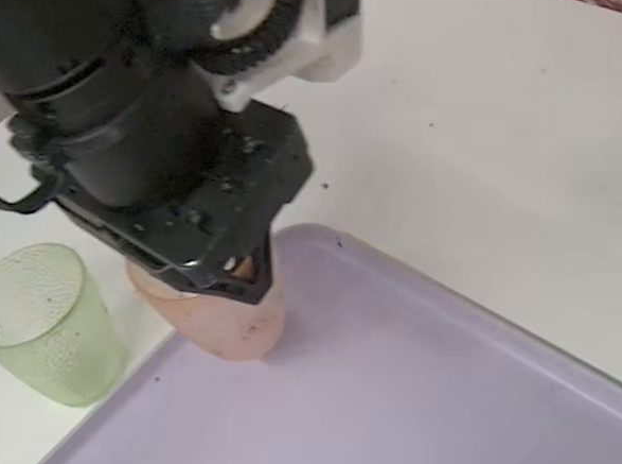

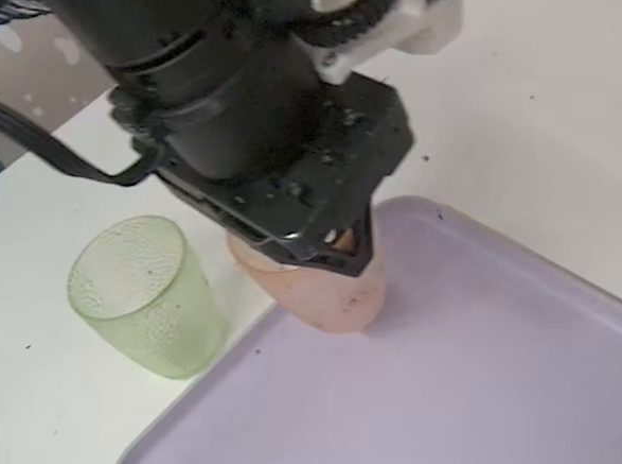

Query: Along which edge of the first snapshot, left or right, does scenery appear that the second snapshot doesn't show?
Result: right
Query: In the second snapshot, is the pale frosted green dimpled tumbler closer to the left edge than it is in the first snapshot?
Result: no
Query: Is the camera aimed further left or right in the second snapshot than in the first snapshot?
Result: left
